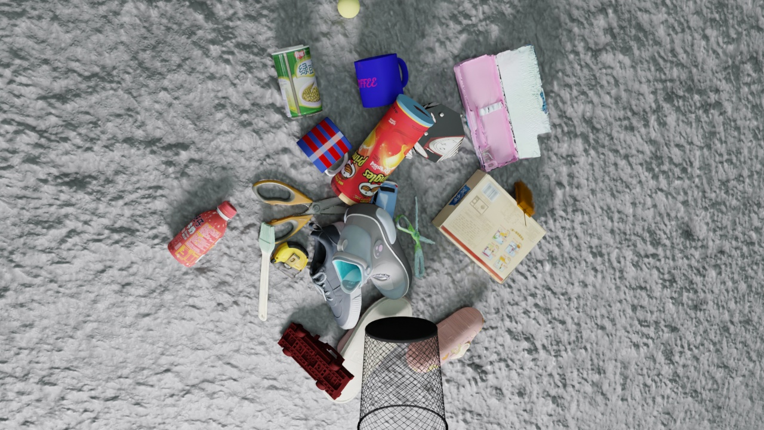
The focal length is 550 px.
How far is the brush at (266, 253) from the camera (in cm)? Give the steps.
Opposite edges: (266, 223), (265, 321)
Actual span parallel to the image plane ~ 19.4 cm
Span in pixels = sqrt((266 - 265)**2 + (321 - 223)**2) = 98 px
Distance = focal length * actual span / span in pixels = 550 * 19.4 / 98 = 108.9 cm
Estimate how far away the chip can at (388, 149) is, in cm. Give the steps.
Opposite edges: (420, 104), (343, 202)
Actual span parallel to the image plane ~ 23.0 cm
Span in pixels = sqrt((420 - 343)**2 + (202 - 104)**2) = 125 px
Distance = focal length * actual span / span in pixels = 550 * 23.0 / 125 = 101.2 cm
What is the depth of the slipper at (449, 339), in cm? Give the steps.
Opposite edges: (410, 368), (482, 315)
Actual span parallel to the image plane ~ 19.9 cm
Span in pixels = sqrt((482 - 410)**2 + (368 - 315)**2) = 89 px
Distance = focal length * actual span / span in pixels = 550 * 19.9 / 89 = 123.0 cm
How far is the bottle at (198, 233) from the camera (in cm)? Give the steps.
Opposite edges: (231, 203), (175, 259)
Actual span parallel to the image plane ~ 14.7 cm
Span in pixels = sqrt((231 - 175)**2 + (259 - 203)**2) = 79 px
Distance = focal length * actual span / span in pixels = 550 * 14.7 / 79 = 102.3 cm
